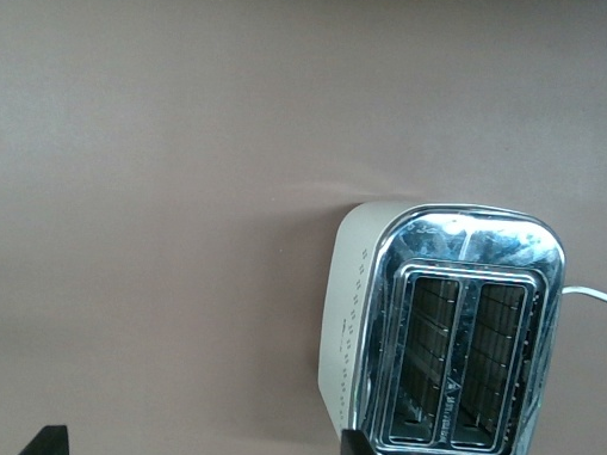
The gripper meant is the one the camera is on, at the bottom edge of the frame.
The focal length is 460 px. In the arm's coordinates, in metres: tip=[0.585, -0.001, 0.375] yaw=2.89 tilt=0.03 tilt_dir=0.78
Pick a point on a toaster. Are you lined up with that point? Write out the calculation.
Toaster: pixel (463, 354)
Spot straight below the gripper: (231, 276)
Gap right in the image ≈ 0.187 m
Gap up in the image ≈ -0.036 m
Image right, in the arm's axes = (cos(yaw), sin(yaw)) = (cos(2.89), sin(2.89)) = (-0.969, 0.249)
Image up, in the arm's axes = (-sin(yaw), cos(yaw)) = (-0.249, -0.969)
Move = gap right · image right + gap up · image up = 0.187 · (-0.969, 0.249) + (-0.036) · (-0.249, -0.969) = (-0.172, 0.081) m
New position = tip + move = (0.585, -0.001) + (-0.172, 0.081) = (0.413, 0.080) m
Distance to move = √((-0.172)² + 0.081²) = 0.190 m
Lined up (within 0.02 m)? 0.190 ≥ 0.02, so no
